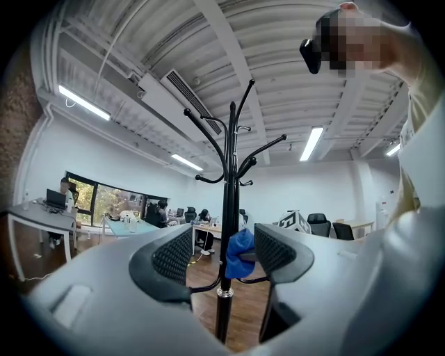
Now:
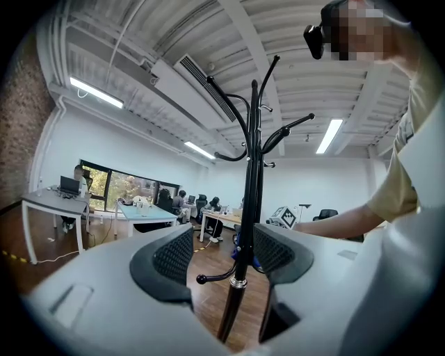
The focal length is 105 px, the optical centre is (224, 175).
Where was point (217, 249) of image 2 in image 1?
[209, 261]
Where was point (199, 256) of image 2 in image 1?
[192, 270]
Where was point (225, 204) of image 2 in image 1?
[214, 215]
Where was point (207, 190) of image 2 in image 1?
[195, 203]
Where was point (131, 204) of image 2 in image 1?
[119, 219]
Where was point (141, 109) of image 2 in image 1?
[128, 121]
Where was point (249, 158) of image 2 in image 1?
[226, 181]
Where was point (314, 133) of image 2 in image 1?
[297, 142]
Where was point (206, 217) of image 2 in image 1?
[196, 230]
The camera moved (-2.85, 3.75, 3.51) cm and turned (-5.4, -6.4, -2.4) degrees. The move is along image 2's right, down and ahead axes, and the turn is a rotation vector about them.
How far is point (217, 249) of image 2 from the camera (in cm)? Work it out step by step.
Match in image 1: (209, 261)
Lens distortion: too large to triangulate
Estimated depth ~ 207.3 cm
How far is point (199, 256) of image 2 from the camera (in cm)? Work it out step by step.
Match in image 1: (192, 270)
Lens distortion: too large to triangulate
Estimated depth ~ 170.9 cm
